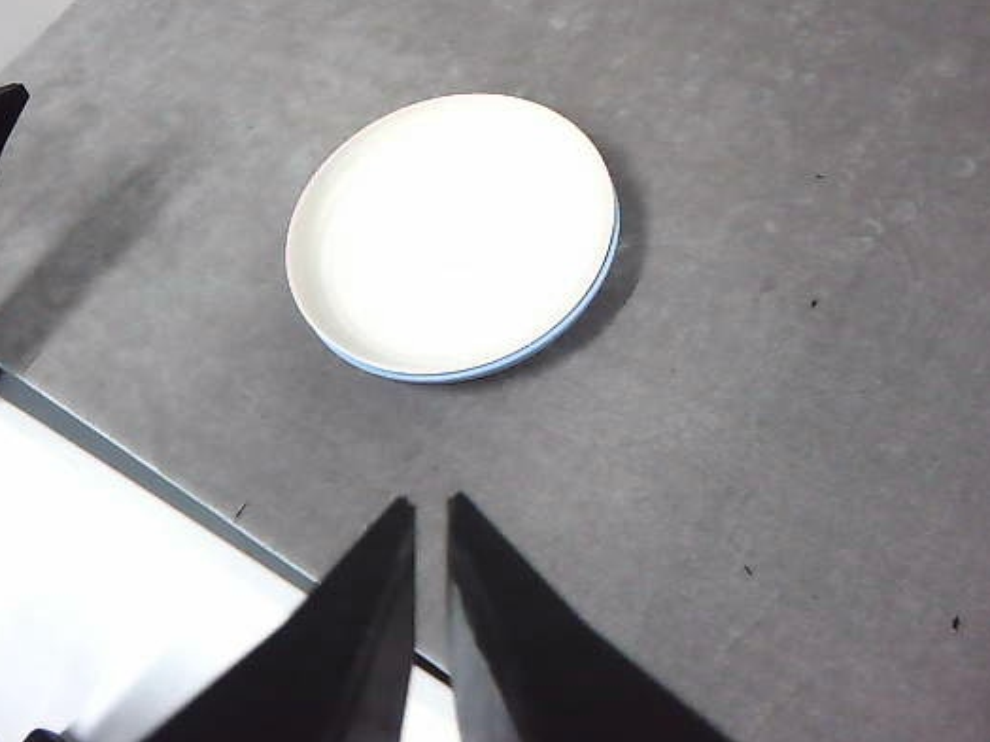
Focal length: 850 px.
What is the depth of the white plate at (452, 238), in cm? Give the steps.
True span ≈ 19.9 cm
Opposite edges: (303, 312), (604, 162)
Span in the image = sqrt((604 - 303)^2 + (312 - 162)^2) = 336 px
Distance = focal length * true span / span in the image = 850 * 19.9 / 336 = 50.3 cm
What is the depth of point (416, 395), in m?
0.49
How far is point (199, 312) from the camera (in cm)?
57.6
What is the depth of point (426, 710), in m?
0.39
